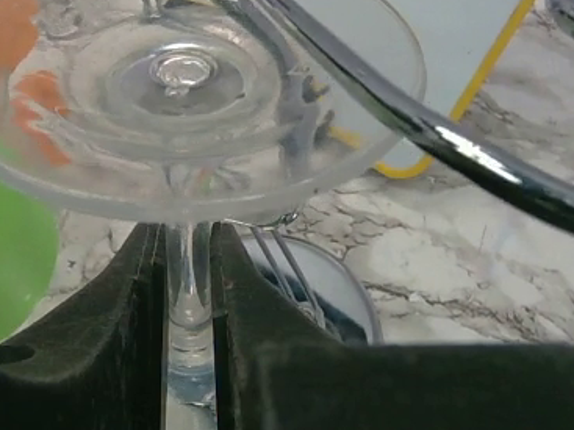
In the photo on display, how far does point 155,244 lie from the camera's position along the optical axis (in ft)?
0.40

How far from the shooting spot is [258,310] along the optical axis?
9.0 cm

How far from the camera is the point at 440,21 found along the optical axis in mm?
382

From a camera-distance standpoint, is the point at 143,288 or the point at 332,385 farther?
the point at 143,288

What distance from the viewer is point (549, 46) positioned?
512 millimetres

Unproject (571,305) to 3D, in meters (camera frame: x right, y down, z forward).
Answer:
(0.174, 0.055, 0.405)

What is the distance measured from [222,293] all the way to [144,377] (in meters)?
0.02

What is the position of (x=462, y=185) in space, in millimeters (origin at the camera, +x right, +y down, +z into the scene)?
(122, -22, 449)

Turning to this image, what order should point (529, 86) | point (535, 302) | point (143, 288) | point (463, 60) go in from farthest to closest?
1. point (529, 86)
2. point (535, 302)
3. point (463, 60)
4. point (143, 288)

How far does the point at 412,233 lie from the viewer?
1.418 feet

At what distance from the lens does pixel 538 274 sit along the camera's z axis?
41.6 centimetres

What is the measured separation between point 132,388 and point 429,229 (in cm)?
37.0

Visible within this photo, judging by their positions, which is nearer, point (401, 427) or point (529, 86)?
point (401, 427)

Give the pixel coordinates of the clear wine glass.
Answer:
(180, 82)

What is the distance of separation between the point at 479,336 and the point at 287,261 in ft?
0.41

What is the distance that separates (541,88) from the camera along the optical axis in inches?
19.34

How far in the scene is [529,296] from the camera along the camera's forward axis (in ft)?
1.34

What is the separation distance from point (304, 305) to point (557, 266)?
0.551 feet
